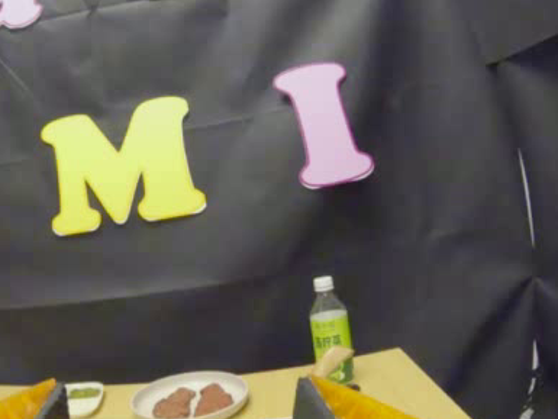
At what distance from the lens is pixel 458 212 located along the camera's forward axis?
1.004m

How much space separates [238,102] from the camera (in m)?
1.003

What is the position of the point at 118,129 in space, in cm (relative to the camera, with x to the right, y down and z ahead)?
(-35.3, -20.3, 98.0)

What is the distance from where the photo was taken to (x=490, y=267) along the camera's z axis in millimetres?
998

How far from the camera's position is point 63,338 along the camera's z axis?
915 mm

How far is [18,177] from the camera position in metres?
0.936

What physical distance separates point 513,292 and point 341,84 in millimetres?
670

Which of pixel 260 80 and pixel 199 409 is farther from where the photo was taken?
pixel 260 80

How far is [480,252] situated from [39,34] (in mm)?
1199

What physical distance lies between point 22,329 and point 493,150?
46.16 inches

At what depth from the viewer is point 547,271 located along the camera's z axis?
94.7cm

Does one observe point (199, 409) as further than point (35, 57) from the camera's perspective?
No

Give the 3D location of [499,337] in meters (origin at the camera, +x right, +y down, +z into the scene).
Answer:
(0.542, 0.336, 0.995)

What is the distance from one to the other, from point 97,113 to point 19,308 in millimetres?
539

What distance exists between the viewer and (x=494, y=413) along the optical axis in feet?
3.276

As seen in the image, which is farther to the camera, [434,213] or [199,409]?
[434,213]

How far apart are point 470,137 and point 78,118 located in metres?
0.899

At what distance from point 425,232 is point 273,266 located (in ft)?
1.144

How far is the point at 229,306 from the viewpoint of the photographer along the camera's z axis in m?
0.964

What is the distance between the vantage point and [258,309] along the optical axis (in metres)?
0.970

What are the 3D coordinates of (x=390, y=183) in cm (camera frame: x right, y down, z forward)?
(24.8, -6.3, 100.6)
